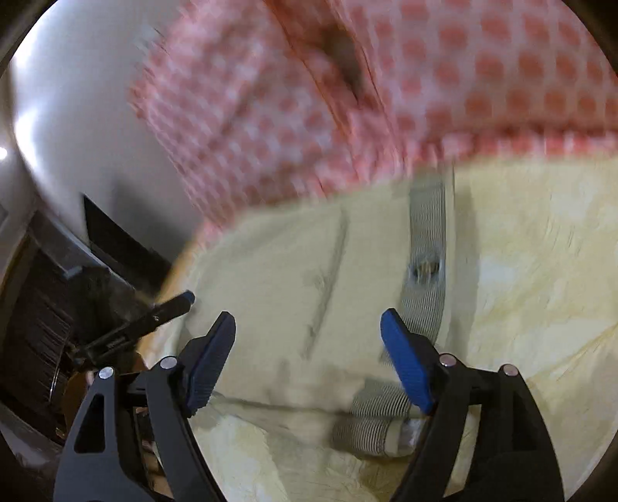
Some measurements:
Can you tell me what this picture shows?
A black gripper with blue pads is held over a beige garment with grey striped trim, lying on a pale yellow cloth beside pink polka-dot fabric.
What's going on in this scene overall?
A beige garment with a grey striped band lies on a pale yellow fabric surface, with pink fabric covered in reddish dots behind it. Two black gripper fingers with blue pads reach in from the bottom of the view. Dark objects and a grey surface appear blurry on the left.
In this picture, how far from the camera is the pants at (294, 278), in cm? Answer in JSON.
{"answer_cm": 20.3}
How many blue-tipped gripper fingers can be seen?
Two fingers
